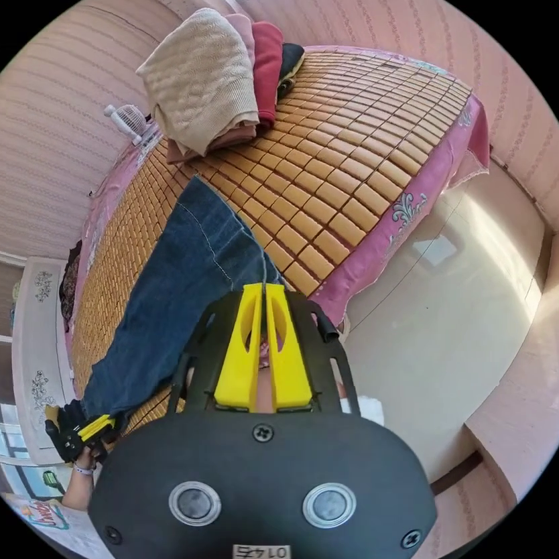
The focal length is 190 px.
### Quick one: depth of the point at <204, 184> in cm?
That's 24.3 centimeters.

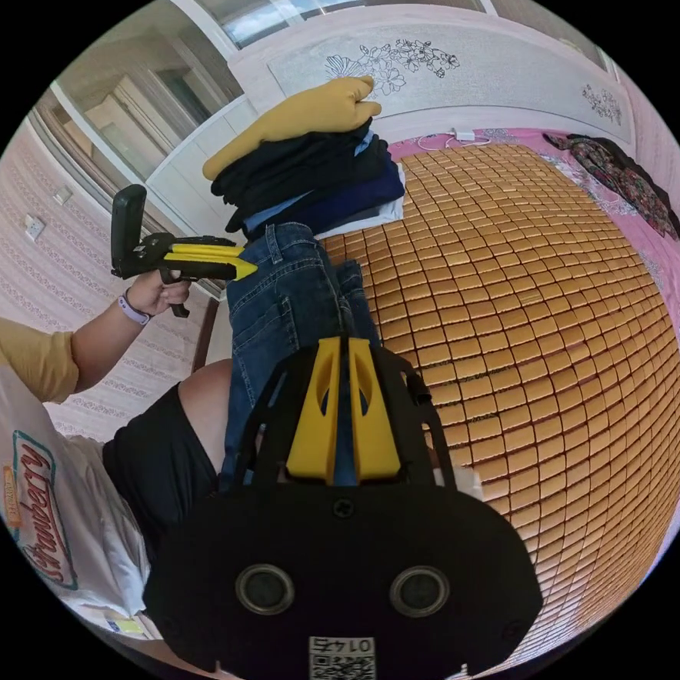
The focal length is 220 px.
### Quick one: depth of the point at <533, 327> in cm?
That's 17.7 centimeters.

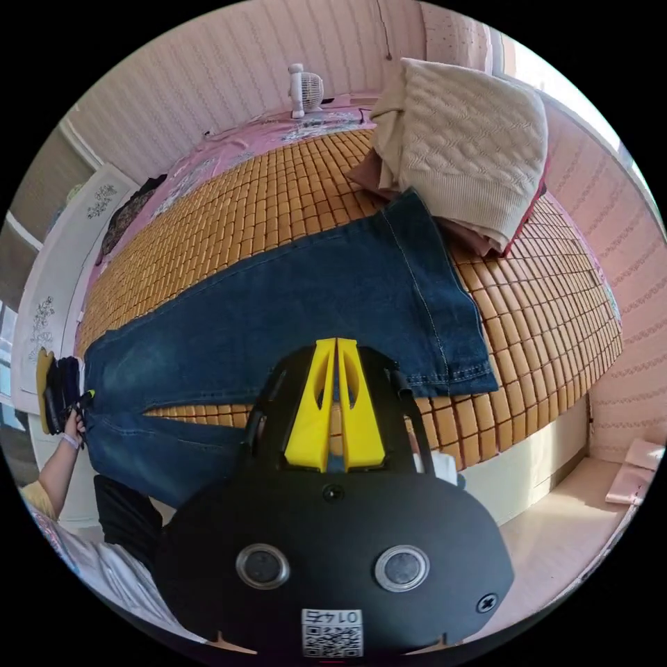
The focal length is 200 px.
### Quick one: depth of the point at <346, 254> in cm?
That's 20.8 centimeters.

